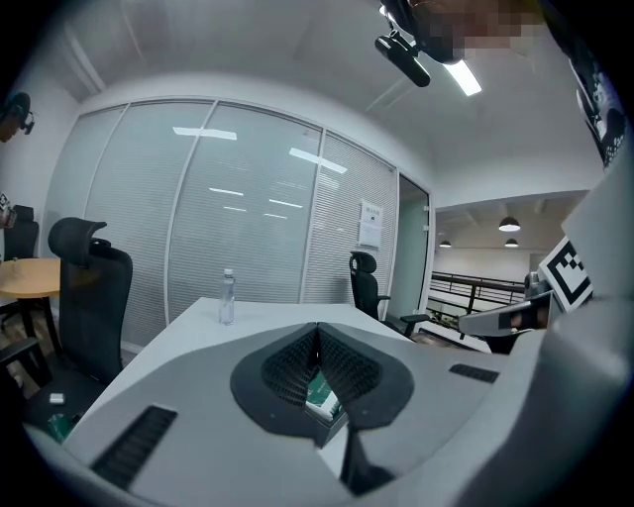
Question: Distance between the spot at pixel (424, 275) and the spot at pixel (272, 245) please
[A] 0.727 m [B] 1.288 m [C] 2.281 m
Answer: C

Question: How long would a straight line from the spot at pixel (254, 281) to the spot at pixel (245, 157) be?
[A] 1.532 m [B] 1.018 m
Answer: B

Question: What's the depth of the spot at pixel (245, 157) in this frame?
[A] 0.713 m [B] 1.552 m [C] 1.052 m
Answer: C

Question: what is distance of the spot at pixel (272, 245) to the camera
[A] 0.158 m [B] 1.159 m [C] 0.596 m [D] 0.307 m
Answer: B

Question: Is it more than 0.9 m from the camera to the spot at pixel (271, 167)?
[A] No [B] Yes
Answer: B

Question: How far does the spot at pixel (344, 206) sit from the spot at pixel (271, 167)?
[A] 0.749 m [B] 1.496 m
Answer: A

